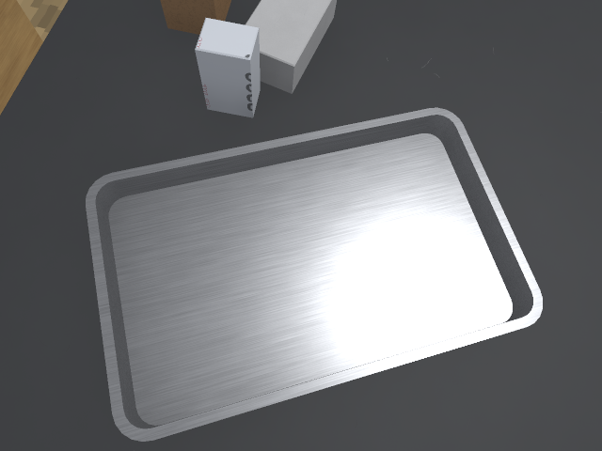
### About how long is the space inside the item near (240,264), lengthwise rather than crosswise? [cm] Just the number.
22.3

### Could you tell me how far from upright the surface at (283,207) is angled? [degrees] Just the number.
90

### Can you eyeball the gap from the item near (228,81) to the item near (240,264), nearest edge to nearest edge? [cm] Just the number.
3.6

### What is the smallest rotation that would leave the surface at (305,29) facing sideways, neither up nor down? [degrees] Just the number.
90

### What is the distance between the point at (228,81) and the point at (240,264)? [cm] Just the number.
11.3

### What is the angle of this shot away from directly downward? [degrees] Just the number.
21

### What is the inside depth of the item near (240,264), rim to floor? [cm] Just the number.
2.2

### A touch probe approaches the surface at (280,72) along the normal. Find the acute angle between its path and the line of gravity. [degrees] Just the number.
90

